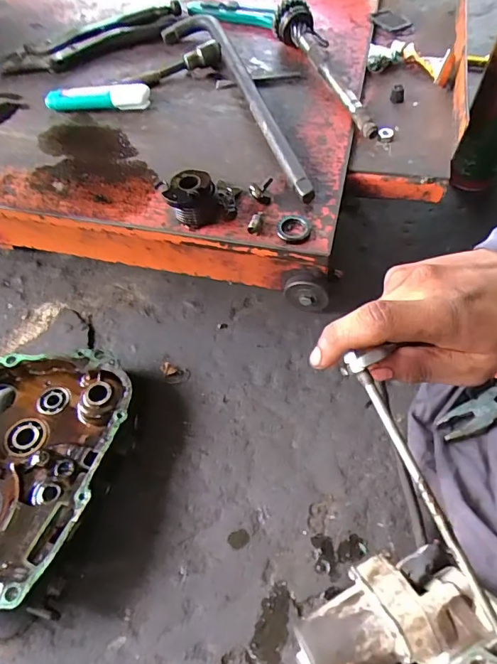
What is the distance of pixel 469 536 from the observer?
34.8 cm

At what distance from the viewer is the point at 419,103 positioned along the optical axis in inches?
17.25

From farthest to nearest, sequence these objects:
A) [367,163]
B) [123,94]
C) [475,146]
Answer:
[475,146], [123,94], [367,163]

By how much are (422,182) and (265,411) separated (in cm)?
26.0

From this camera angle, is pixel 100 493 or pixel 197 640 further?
pixel 100 493

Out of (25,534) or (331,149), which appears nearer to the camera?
(25,534)

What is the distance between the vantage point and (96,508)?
1.322 feet

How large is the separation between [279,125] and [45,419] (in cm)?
36.0

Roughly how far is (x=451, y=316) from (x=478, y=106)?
1.330 feet

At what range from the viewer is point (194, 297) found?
1.748ft

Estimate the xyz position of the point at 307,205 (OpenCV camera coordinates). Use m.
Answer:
(0.049, -0.105, 0.368)

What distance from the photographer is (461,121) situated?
377 mm

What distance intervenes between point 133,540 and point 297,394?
208 mm

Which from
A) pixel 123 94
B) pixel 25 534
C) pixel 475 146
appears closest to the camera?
pixel 25 534

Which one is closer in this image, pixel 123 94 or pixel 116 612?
pixel 116 612

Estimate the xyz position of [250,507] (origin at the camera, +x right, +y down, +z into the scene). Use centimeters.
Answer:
(0.2, 16.1, 40.8)

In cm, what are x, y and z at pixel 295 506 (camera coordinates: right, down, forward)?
(4.3, 15.9, 40.4)

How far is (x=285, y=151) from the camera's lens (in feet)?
1.266

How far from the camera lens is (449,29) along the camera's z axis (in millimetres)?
521

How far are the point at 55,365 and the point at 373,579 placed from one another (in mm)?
348

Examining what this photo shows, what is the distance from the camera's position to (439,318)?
216 mm

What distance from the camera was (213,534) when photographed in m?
0.398

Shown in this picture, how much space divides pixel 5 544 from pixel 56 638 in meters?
0.094
